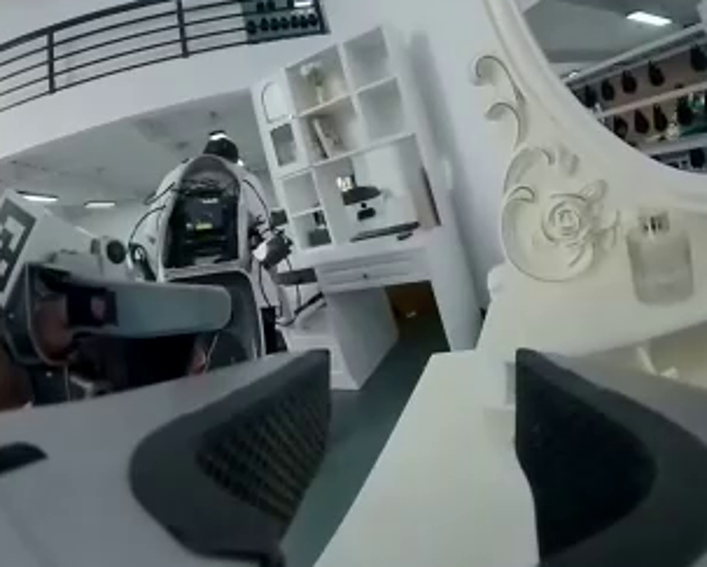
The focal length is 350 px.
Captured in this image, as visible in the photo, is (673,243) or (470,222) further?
(470,222)

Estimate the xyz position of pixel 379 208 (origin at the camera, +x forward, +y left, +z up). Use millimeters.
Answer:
(2928, -209, 621)

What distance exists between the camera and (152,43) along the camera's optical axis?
296.8cm

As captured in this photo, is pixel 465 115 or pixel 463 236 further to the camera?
pixel 463 236

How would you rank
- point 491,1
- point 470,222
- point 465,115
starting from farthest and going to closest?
point 470,222 > point 465,115 > point 491,1

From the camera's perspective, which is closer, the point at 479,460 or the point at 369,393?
the point at 479,460

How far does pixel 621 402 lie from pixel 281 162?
7.854 ft

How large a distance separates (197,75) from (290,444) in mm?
3956

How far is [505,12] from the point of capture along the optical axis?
30.7 cm

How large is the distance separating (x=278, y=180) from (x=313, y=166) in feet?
1.004

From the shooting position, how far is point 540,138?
358 millimetres

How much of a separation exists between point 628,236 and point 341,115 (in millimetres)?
1994

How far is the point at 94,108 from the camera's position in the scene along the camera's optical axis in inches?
116.37

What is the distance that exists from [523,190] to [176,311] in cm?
38.6

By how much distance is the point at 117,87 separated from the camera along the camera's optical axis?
2963mm

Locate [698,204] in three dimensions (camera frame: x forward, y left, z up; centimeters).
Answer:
(28.1, -39.2, 6.5)

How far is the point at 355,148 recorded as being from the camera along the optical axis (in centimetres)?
201.0

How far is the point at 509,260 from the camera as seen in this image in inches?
16.92

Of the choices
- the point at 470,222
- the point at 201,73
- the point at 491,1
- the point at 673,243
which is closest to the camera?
the point at 673,243

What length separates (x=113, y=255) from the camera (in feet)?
0.835

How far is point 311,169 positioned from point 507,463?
2.022 metres

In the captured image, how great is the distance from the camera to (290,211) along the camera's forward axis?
233.0cm

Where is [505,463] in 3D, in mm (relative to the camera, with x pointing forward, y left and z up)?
(327, -140, -184)
